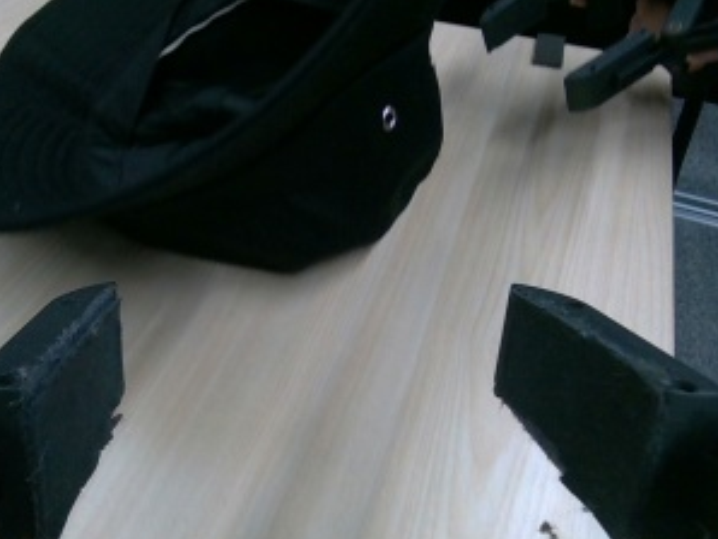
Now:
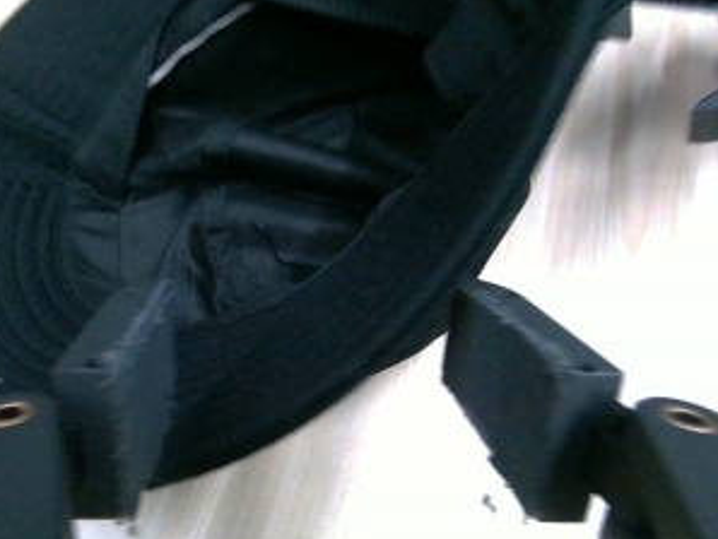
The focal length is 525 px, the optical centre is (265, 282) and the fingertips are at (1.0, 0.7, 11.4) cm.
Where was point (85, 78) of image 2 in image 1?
[111, 46]
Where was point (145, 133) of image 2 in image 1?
[153, 94]
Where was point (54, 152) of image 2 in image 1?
[77, 102]
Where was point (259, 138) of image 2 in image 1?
[243, 100]
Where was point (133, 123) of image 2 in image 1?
[144, 84]
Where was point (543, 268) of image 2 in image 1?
[465, 218]
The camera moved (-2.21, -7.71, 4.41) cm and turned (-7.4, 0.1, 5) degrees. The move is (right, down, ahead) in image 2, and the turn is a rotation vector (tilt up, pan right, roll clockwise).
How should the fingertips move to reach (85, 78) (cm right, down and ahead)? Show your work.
Match in image 1: (111, 46)
Lens distortion: small
Corrected for the turn = (111, 46) rotated by (7.4, -0.1, -5) degrees = (75, -25)
Shift in y = -25 - 78 = -103 px
Pixels from centre = -25 - 282 = -307 px
Depth = (focal length × move down - pixels from centre × move ahead) / shift = (525 × (-7.71) - (-307) × 4.41) / (-103) = (-4047.75 - (-1353.87)) / (-103) = -2693.88 / (-103) = 26.2 cm
Right of the camera = (x - centre x) × depth / focal length = (85 - 265) × 26.2 / 525 = -9.0 cm
Down from the camera = (y - centre y) × depth / focal length = (78 - 282) × 26.2 / 525 = -10.2 cm
From the fingertips = (right, down, depth) - fingertips = (-9.0, -10.2, 26.2) - (1.0, 0.7, 11.4) = (-10.0, -10.9, 14.8) cm
Between the fingers? no
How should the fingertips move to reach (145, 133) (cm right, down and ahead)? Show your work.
Match in image 1: (153, 94)
Lens distortion: small
Corrected for the turn = (153, 94) rotated by (7.4, -0.1, -5) degrees = (126, 25)
Shift in y = 25 - 133 = -108 px
Pixels from centre = 25 - 282 = -257 px
Depth = (focal length × move down - pixels from centre × move ahead) / shift = (525 × (-7.71) - (-257) × 4.41) / (-108) = (-4047.75 - (-1133.37)) / (-108) = -2914.38 / (-108) = 27.0 cm
Right of the camera = (x - centre x) × depth / focal length = (145 - 265) × 27.0 / 525 = -6.2 cm
Down from the camera = (y - centre y) × depth / focal length = (133 - 282) × 27.0 / 525 = -7.7 cm
From the fingertips = (right, down, depth) - fingertips = (-6.2, -7.7, 27.0) - (1.0, 0.7, 11.4) = (-7.2, -8.4, 15.6) cm
Between the fingers? no
